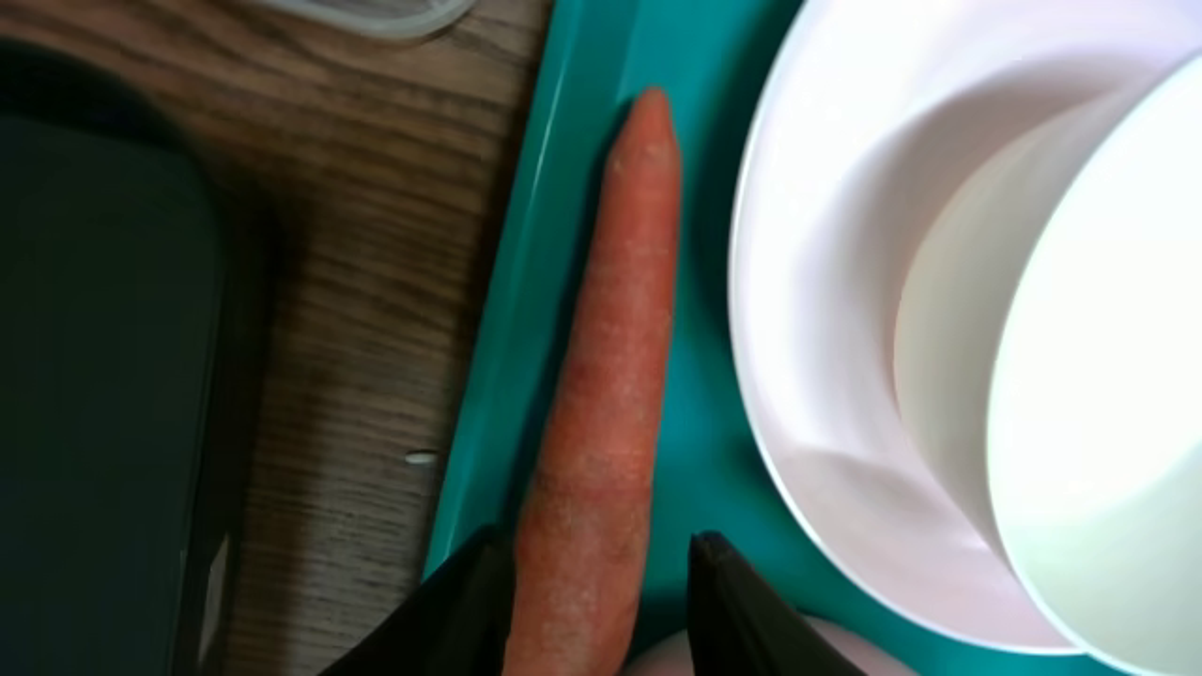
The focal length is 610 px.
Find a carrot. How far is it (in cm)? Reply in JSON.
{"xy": [586, 509], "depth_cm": 12.0}
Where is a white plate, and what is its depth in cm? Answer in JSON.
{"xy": [911, 83], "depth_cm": 13.1}
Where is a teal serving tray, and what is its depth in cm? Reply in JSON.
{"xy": [686, 46], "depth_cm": 12.9}
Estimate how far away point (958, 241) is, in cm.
12.0
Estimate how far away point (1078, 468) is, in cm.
15.3
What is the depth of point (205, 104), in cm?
12.1
